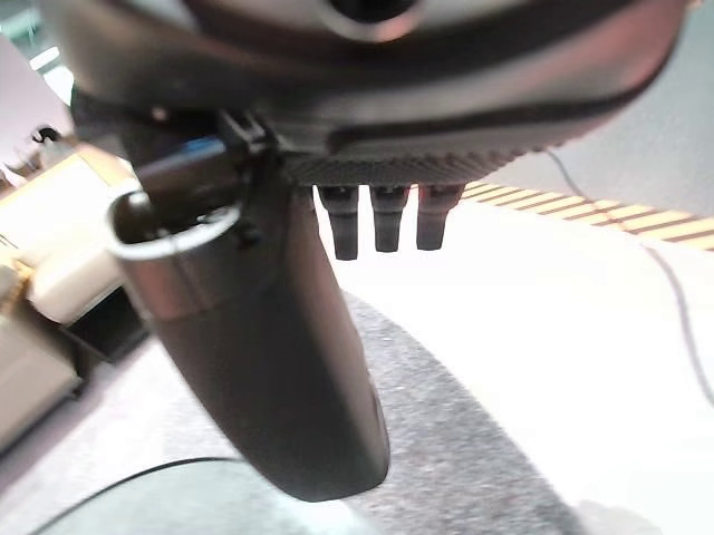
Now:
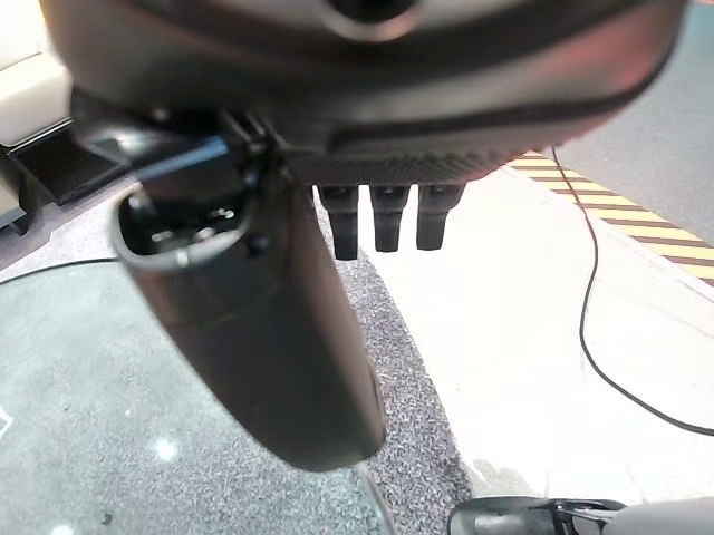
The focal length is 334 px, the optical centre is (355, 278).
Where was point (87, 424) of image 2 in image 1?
out of view
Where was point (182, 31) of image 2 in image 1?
on the gripper
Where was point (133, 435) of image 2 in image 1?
out of view
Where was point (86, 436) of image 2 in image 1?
out of view
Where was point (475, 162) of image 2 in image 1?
on the gripper
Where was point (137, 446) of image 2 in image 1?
out of view
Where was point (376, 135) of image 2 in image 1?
on the gripper
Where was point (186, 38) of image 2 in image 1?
on the gripper
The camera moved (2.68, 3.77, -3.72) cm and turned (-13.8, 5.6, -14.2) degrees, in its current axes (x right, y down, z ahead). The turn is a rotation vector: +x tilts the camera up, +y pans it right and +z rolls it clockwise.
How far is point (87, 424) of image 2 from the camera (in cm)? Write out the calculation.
In image 1: out of view, so can't triangulate
Estimated depth ~ 57.5 cm
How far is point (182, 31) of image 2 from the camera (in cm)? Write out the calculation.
In image 1: it moves with the camera, so can't triangulate
Estimated depth ~ 4.8 cm
